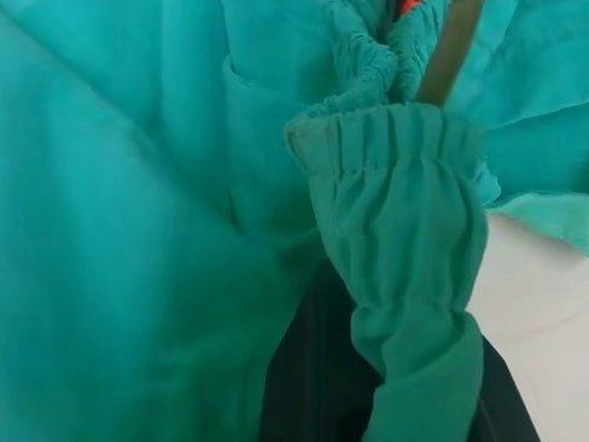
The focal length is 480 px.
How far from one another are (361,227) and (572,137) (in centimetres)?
10.7

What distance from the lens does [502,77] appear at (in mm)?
130

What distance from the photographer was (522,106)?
0.417ft

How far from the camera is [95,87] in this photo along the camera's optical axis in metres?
0.118

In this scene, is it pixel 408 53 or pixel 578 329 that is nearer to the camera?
pixel 408 53

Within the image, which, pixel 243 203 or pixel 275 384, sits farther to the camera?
pixel 243 203

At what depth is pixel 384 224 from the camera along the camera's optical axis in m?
0.060

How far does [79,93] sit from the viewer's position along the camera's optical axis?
11.2 centimetres

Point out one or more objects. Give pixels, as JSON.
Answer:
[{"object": "hanger", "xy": [460, 17]}]

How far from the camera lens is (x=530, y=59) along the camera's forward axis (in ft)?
0.423

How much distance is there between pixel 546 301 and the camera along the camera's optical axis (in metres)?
0.152

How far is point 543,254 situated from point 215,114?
0.380 ft

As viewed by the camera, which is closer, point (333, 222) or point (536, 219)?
point (333, 222)

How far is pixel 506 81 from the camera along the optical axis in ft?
0.426

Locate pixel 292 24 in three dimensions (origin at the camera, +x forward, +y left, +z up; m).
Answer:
(0.122, 0.000, 0.050)

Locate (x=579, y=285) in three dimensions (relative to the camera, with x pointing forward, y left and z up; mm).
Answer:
(152, -95, -22)

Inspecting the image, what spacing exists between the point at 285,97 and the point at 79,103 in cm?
4.7
